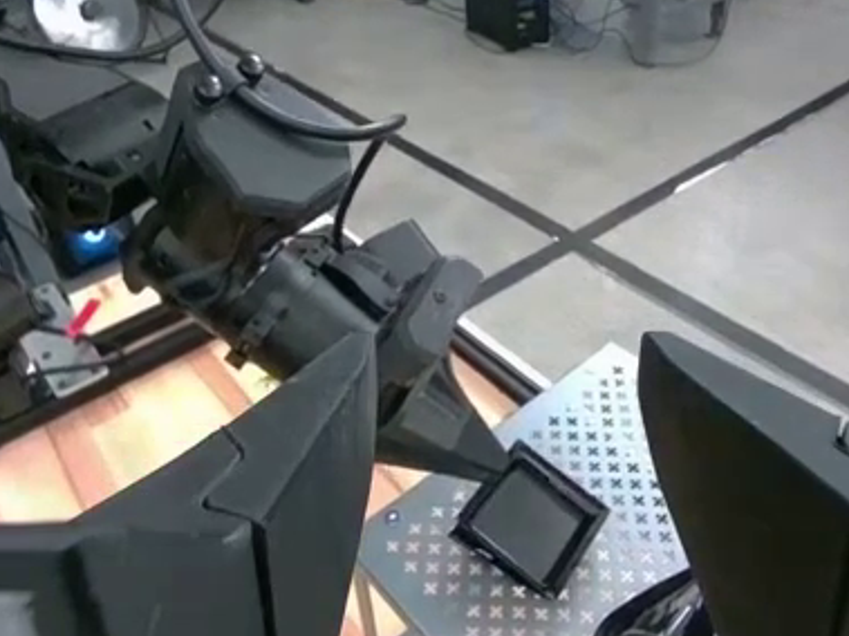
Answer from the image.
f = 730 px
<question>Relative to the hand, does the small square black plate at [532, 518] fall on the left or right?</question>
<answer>Right.</answer>
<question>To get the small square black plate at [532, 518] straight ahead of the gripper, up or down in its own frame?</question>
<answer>Down.</answer>
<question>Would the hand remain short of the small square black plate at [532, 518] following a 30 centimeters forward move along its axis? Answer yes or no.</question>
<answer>No.</answer>
